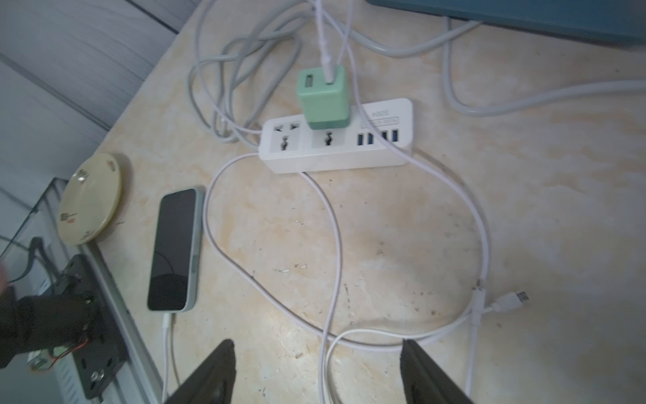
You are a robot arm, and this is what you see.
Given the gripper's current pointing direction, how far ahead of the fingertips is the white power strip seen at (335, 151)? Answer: around 15.7 centimeters
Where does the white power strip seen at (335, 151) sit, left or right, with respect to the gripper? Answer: right
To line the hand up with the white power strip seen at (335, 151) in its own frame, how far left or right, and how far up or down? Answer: right by 1.4 centimeters; up by 3.7 centimeters
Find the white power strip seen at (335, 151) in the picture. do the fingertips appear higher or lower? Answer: lower
